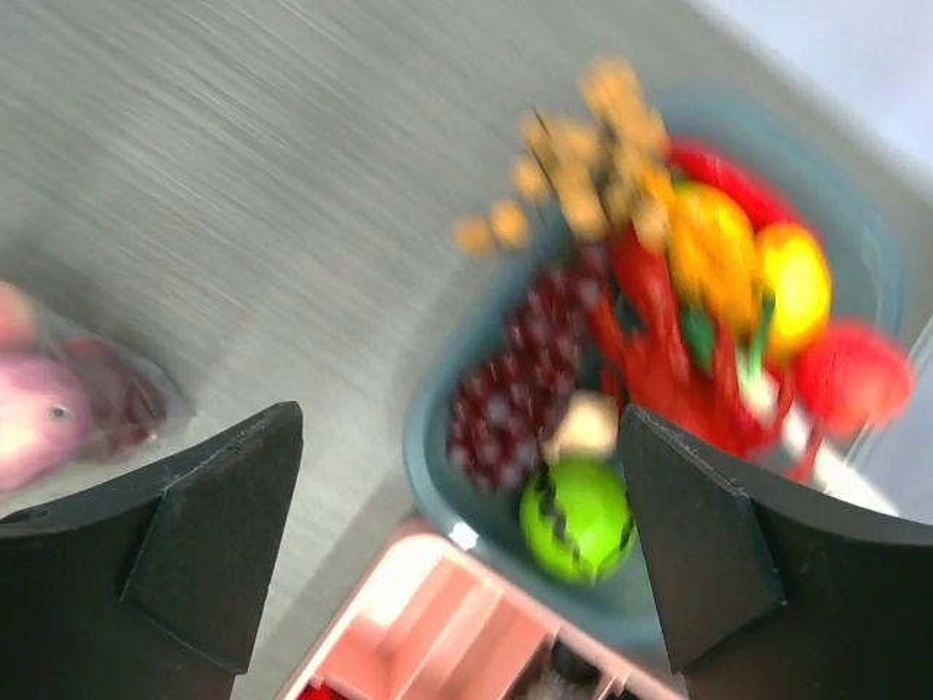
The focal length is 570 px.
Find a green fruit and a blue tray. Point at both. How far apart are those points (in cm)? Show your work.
Green fruit: at (578, 525), depth ≈ 37.2 cm
Blue tray: at (614, 611), depth ≈ 38.7 cm
Gap in the image plane ≈ 7.0 cm
Depth gap = 38.7 − 37.2 = 1.5 cm
Distance = √(gap in the image plane² + depth gap²) = √(7.0² + 1.5²) = 7.2 cm
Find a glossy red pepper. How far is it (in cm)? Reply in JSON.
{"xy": [701, 161], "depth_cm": 40.5}
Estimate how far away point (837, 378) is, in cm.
35.1
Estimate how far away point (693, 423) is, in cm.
34.8
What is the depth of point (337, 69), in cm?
43.8
